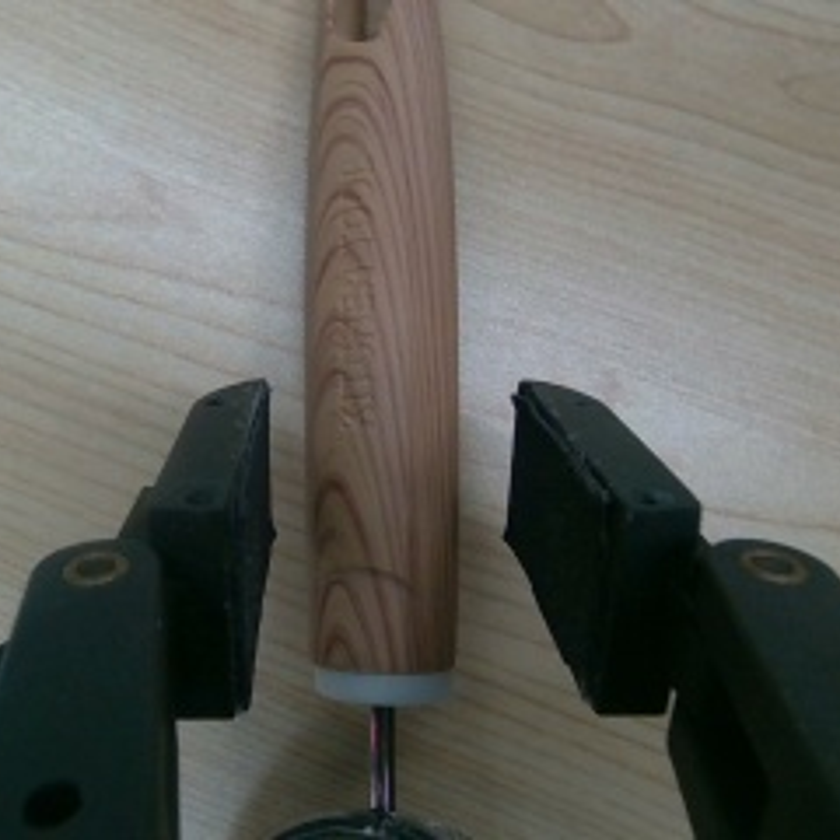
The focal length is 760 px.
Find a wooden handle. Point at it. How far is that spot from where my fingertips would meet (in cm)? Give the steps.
Where the fingertips would meet: pixel (407, 463), depth ≈ 11.2 cm
Wooden handle: pixel (383, 260), depth ≈ 10.7 cm
Forward = object depth - fingertip depth = 10.7 - 11.2 = -0.5 cm
Right of the fingertips ≈ -0.4 cm
Down from the fingertips ≈ -2.9 cm
Total distance = sqrt(forward^2 + right^2 + down^2) = sqrt((-0.5)^2 + (-0.4)^2 + (-2.9)^2) = 3.0 cm
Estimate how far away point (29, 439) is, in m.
0.126
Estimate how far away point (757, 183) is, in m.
0.131
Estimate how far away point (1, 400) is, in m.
0.126
